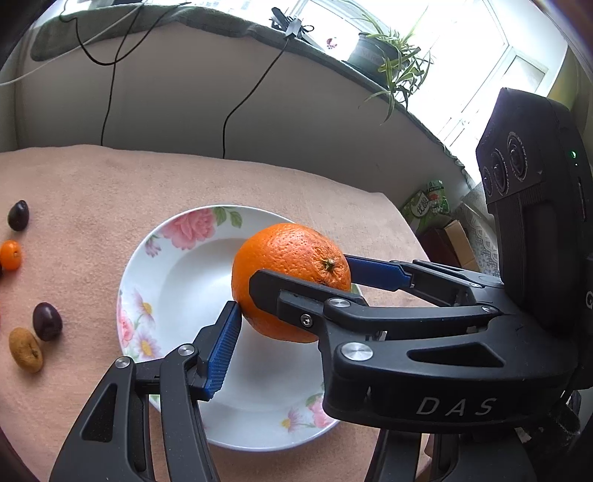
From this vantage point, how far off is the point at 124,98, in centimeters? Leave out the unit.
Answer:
23.5
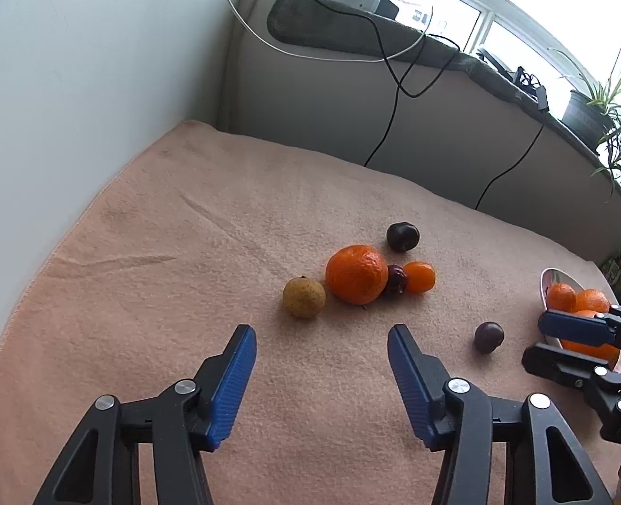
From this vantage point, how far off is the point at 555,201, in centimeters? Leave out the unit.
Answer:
46.6
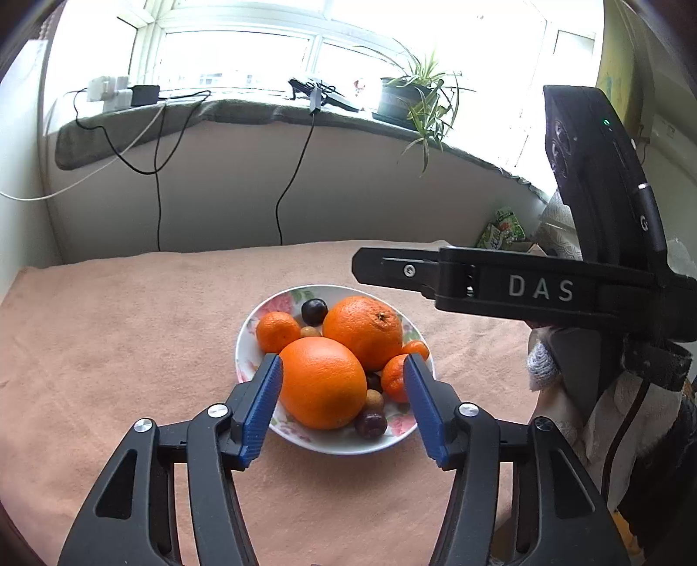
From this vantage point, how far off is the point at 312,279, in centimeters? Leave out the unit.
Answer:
34.4
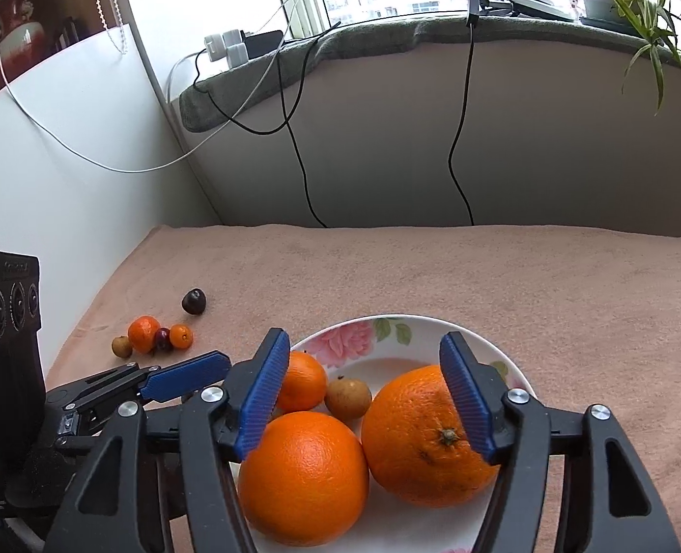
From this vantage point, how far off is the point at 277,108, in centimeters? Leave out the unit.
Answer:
38.2
